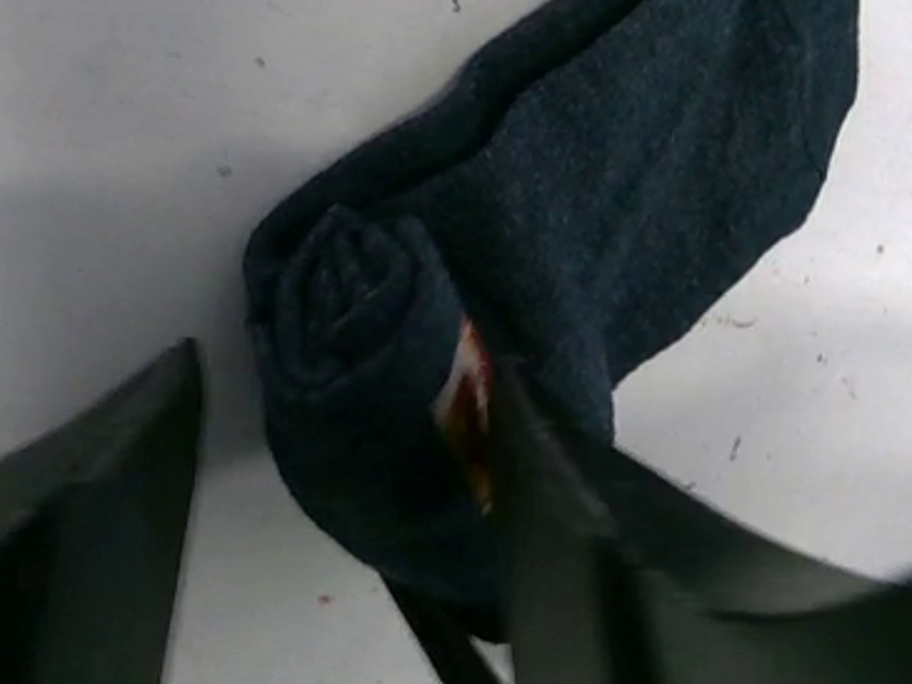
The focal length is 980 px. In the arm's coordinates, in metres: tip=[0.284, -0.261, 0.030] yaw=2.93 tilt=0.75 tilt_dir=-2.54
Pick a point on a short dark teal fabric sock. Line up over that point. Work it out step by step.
Short dark teal fabric sock: at (613, 163)
Where the gripper would land: (344, 374)
Gap right in the picture ≈ 0.058 m
Gap up in the picture ≈ 0.024 m
Picture right, in the arm's axes = (cos(yaw), sin(yaw)) = (cos(2.93), sin(2.93)) = (-0.978, 0.210)
Picture up, in the arm's axes = (-sin(yaw), cos(yaw)) = (-0.210, -0.978)
Move = gap right · picture right + gap up · picture up = 0.058 · (-0.978, 0.210) + 0.024 · (-0.210, -0.978) = (-0.062, -0.011) m
New position = tip + move = (0.284, -0.261) + (-0.062, -0.011) = (0.222, -0.272) m
Length of the move = √((-0.062)² + (-0.011)²) = 0.063 m
Lined up before the move (within 0.02 m)? 0.063 ≥ 0.02, so no
